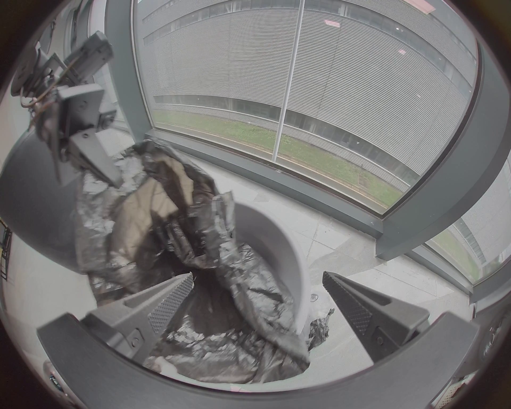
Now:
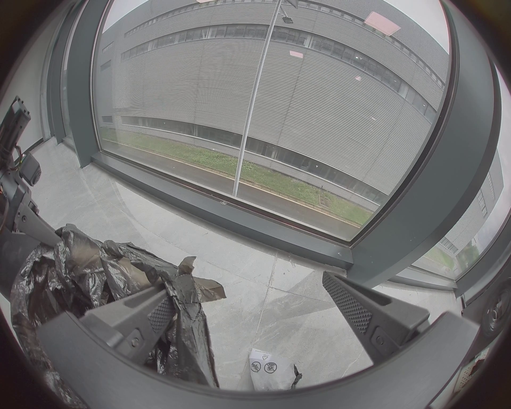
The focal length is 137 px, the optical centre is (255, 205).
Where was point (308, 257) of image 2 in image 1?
[346, 222]
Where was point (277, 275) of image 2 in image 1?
[320, 232]
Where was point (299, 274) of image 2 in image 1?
[337, 234]
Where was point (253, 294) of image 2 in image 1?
[301, 244]
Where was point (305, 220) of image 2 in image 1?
[346, 191]
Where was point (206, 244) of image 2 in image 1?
[265, 203]
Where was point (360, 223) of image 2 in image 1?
[392, 199]
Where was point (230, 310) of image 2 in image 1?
hidden
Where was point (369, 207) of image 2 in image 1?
[401, 185]
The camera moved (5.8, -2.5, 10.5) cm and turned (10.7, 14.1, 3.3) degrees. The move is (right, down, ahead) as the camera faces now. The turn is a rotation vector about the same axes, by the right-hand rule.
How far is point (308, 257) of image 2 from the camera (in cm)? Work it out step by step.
Match in image 1: (346, 222)
Lens distortion: too large to triangulate
Depth by eye ≈ 39.2 cm
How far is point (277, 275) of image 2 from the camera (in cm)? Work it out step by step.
Match in image 1: (320, 232)
Lens distortion: too large to triangulate
Depth by eye ≈ 34.5 cm
